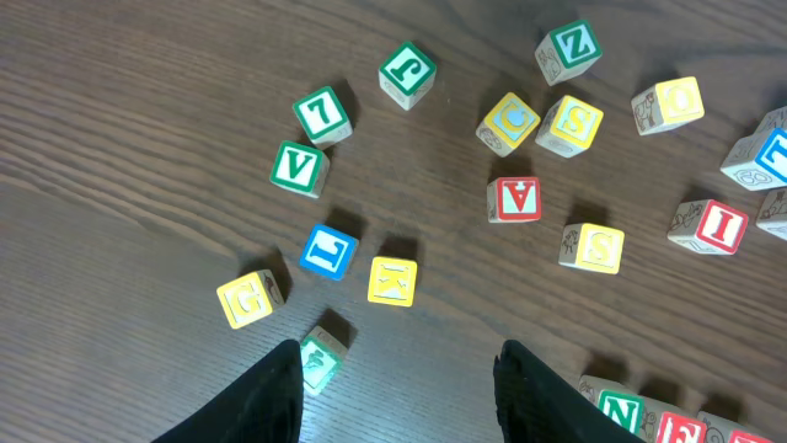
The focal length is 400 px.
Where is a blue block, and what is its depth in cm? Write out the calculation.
Pixel: (328, 251)
Edges: (306, 243), (349, 261)
Size in the image = sqrt((349 - 306)**2 + (261 - 243)**2) = 47 px
True size ~ 3.1 cm
Distance from the camera = focal length * true size / size in the image = 400 * 3.1 / 47 = 26.4 cm
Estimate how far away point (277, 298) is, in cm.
28.3
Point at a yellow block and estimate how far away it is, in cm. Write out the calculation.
Pixel: (395, 271)
Edges: (389, 304), (395, 258)
Size in the image = sqrt((395 - 389)**2 + (304 - 258)**2) = 46 px
True size ~ 3.1 cm
Distance from the camera = focal length * true size / size in the image = 400 * 3.1 / 46 = 27.0 cm
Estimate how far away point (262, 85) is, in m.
0.304
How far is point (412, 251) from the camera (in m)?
0.297
